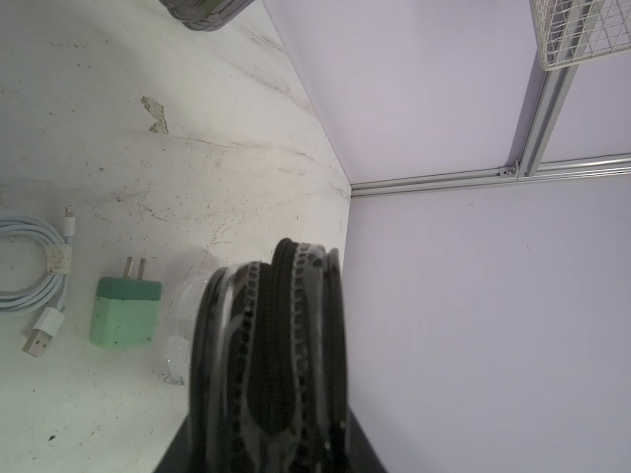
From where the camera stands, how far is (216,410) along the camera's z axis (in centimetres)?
6.0

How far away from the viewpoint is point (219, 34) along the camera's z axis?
32.2cm

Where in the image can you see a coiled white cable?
[4, 264]

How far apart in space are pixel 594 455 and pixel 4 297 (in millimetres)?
815

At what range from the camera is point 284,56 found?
1.553 ft

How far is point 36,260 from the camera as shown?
15.8cm

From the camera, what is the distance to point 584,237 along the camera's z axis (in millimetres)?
666

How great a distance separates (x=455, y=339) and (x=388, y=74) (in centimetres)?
53.1

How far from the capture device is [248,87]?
0.376 metres

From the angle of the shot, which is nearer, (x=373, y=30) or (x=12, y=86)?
(x=12, y=86)

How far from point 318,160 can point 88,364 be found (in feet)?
1.658

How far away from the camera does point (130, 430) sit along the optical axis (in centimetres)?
21.7

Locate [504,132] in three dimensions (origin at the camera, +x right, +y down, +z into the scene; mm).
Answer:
(380, -201, 654)

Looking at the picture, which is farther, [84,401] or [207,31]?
[207,31]

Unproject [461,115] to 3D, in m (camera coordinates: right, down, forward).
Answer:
(0.284, -0.228, 0.622)

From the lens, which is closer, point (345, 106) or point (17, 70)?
point (17, 70)

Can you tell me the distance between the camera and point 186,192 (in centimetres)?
27.5

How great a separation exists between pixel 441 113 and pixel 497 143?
0.515ft
